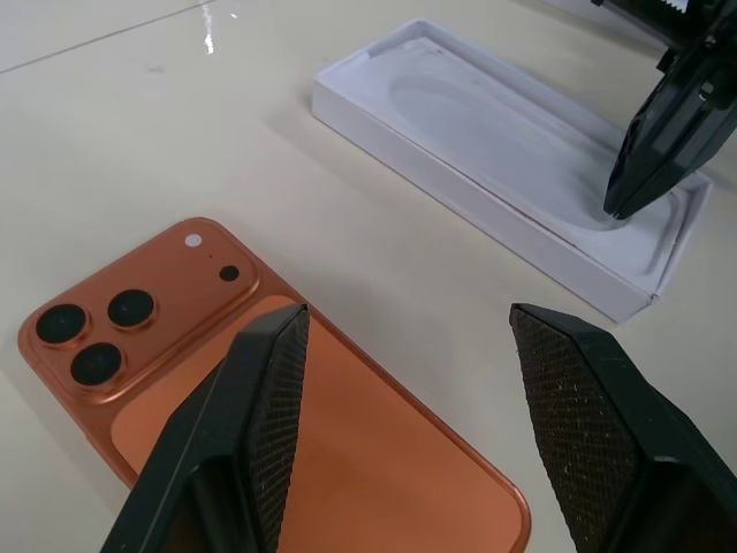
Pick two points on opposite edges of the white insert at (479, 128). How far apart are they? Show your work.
True size ≈ 17.6 cm
Opposite edges: (361, 57), (673, 246)
Apparent size = √((673 - 361)² + (246 - 57)²) = 365 px
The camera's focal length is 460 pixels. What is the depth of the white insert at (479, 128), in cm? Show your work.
Distance from the camera = focal length × true size / apparent size = 460 × 17.6 / 365 = 22.2 cm
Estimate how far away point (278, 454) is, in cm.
7.2
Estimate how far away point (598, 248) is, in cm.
18.7
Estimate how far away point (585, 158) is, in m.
0.23
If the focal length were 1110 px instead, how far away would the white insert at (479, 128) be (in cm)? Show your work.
Distance from the camera = focal length × true size / apparent size = 1110 × 17.6 / 365 = 53.5 cm
